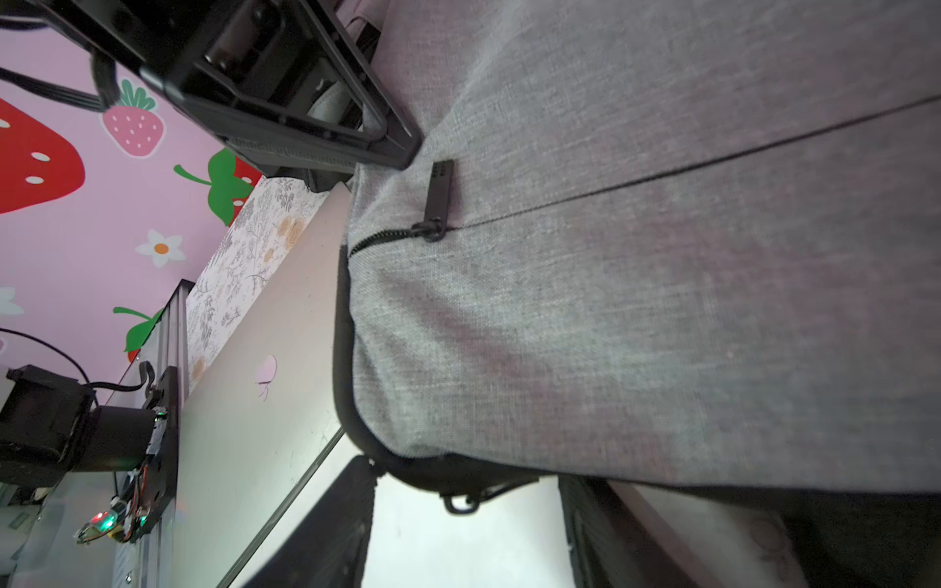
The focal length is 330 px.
Query: Side of the pale silver laptop at column 256, row 433 with respect to the end effector: left or right?
Result: left
Query: Measured only along the gripper's pointing direction, how far away from the fingertips is the pale silver laptop at column 256, row 433? Roughly is fine.
Result: 12 centimeters
